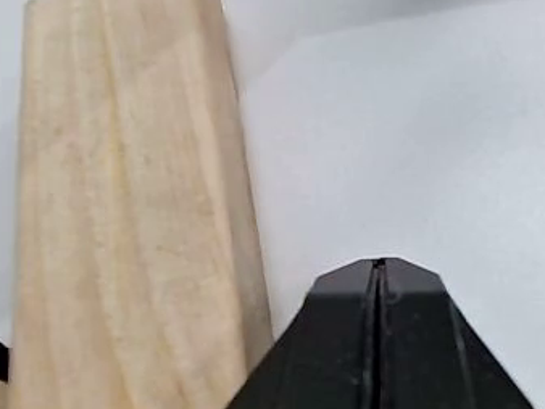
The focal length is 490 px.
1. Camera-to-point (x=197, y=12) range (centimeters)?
12.7 cm.
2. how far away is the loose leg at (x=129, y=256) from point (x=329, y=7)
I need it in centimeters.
8.6 cm.
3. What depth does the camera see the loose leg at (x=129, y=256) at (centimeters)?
10.5 cm.
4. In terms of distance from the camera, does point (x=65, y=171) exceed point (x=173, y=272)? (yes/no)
Yes.
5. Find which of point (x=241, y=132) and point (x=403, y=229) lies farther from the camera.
Point (x=241, y=132).
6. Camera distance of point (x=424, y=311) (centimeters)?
6.8 cm.
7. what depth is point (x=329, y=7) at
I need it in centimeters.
13.9 cm.
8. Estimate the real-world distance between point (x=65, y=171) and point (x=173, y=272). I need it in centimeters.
3.8 cm.
